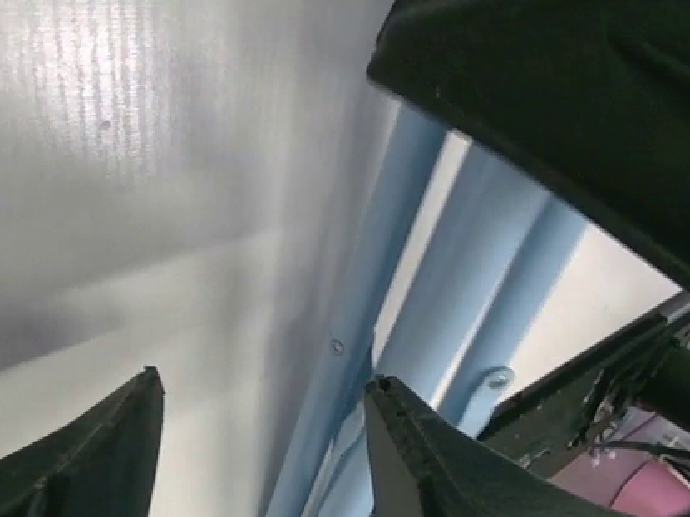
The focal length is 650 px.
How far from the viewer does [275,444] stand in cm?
23.8

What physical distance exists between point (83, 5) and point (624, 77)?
9.4cm

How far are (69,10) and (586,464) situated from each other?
639 millimetres

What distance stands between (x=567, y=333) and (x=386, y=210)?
28.1cm

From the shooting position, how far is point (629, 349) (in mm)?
525

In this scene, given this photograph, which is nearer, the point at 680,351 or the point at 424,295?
the point at 424,295

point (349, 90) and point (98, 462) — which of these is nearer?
point (98, 462)

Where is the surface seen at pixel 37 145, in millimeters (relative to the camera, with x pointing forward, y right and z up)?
(126, -61, 22)

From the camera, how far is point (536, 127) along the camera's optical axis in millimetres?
108

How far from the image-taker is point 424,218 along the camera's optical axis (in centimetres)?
23.8

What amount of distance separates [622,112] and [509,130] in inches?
0.65

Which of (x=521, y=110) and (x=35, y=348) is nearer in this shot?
(x=521, y=110)

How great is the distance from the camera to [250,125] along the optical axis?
0.531 feet

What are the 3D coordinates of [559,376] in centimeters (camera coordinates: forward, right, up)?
(47.2, 15.3, -8.5)

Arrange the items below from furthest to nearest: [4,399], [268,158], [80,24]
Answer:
[268,158], [4,399], [80,24]

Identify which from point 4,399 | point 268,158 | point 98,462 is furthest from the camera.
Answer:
point 268,158

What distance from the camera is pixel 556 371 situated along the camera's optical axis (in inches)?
18.27

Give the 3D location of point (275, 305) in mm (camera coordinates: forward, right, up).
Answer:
(200, -22, -15)

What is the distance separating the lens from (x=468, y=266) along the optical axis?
0.16 meters

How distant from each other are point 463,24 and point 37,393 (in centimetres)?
12.5

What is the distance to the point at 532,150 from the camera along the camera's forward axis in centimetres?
10.9

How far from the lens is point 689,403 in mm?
551
